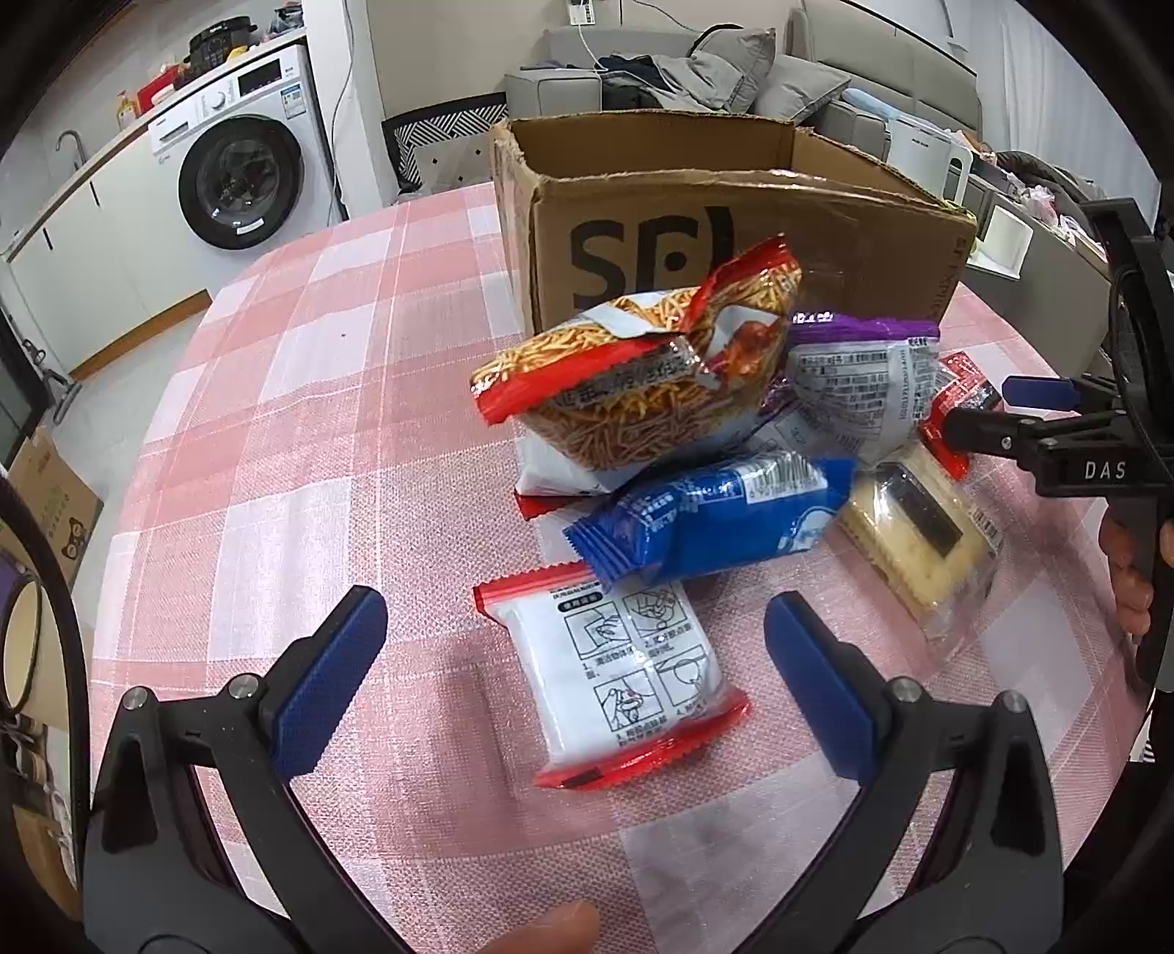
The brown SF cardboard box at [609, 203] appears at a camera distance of 12.0 centimetres.
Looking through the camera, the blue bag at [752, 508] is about 11.9 centimetres away.
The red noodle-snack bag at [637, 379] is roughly 4.3 centimetres across.
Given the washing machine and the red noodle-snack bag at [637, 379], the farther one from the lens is the washing machine.
